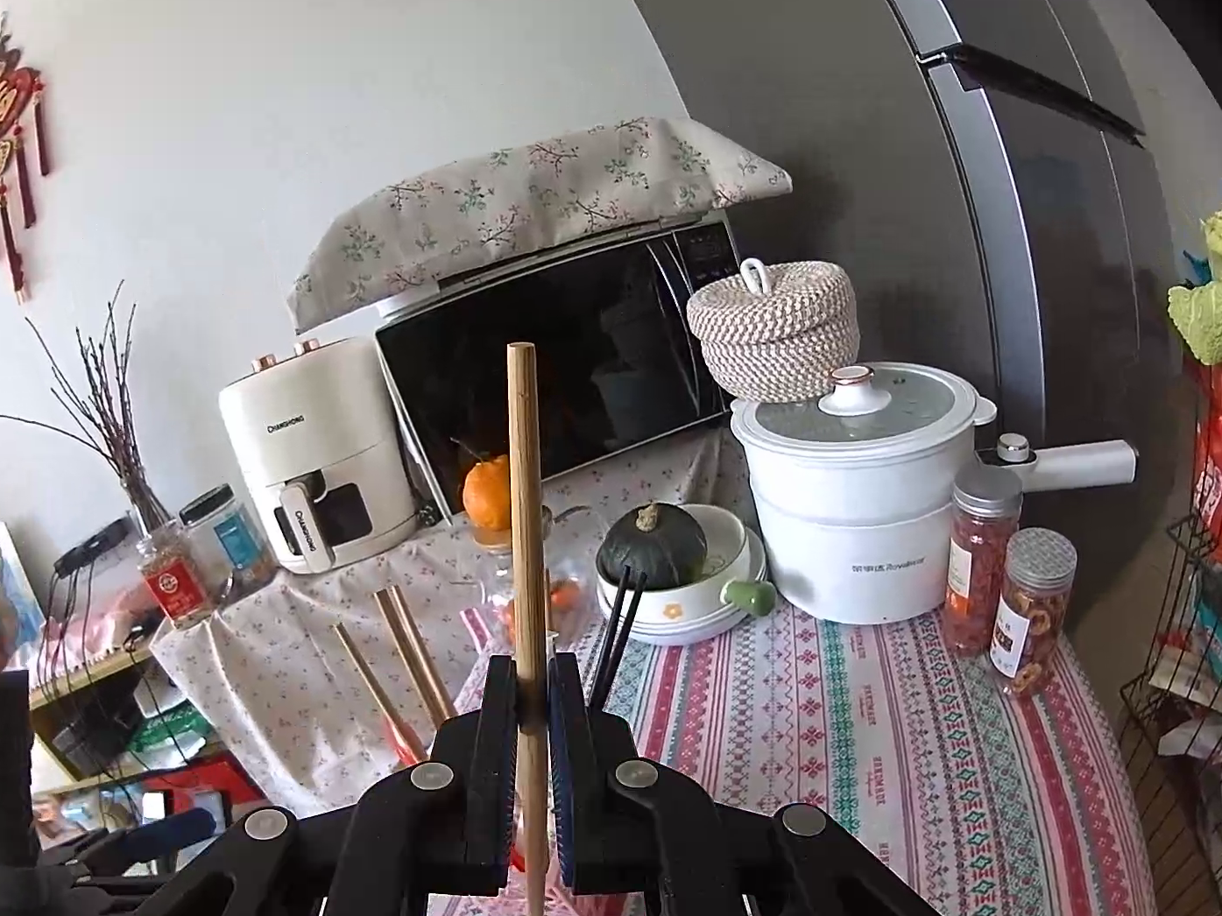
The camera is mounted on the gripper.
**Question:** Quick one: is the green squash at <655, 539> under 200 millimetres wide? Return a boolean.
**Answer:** true

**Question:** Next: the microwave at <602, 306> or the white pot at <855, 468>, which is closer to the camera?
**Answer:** Comparing how far the microwave at <602, 306> and the white pot at <855, 468> are from the camera, the nearer is the white pot.

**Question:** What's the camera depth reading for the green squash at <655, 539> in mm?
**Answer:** From the lens, the green squash at <655, 539> is about 476 millimetres away.

